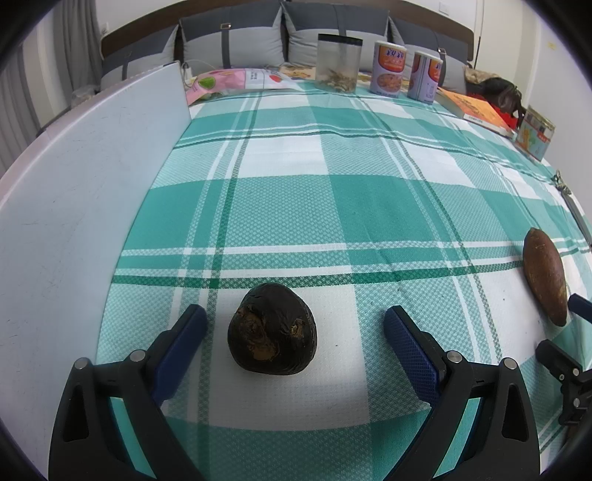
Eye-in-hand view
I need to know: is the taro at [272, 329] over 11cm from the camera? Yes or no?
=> No
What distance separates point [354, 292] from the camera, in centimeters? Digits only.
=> 12.1
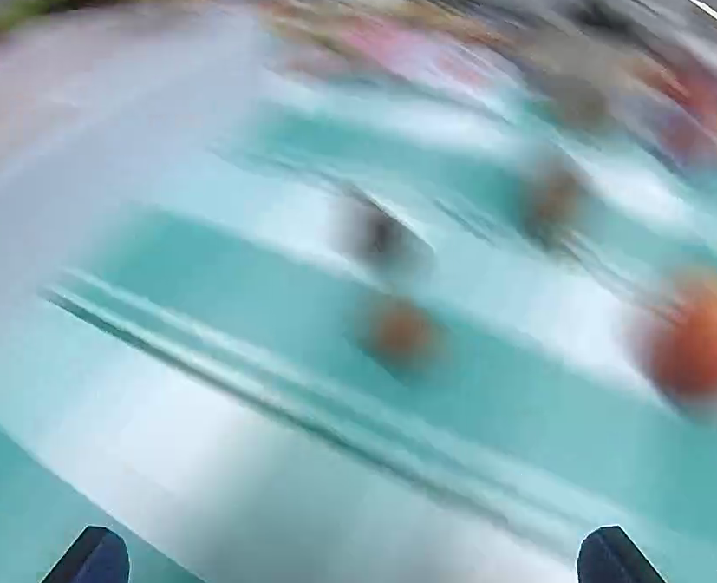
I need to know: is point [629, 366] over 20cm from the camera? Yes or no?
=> Yes
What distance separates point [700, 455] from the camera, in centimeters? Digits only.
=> 20.7
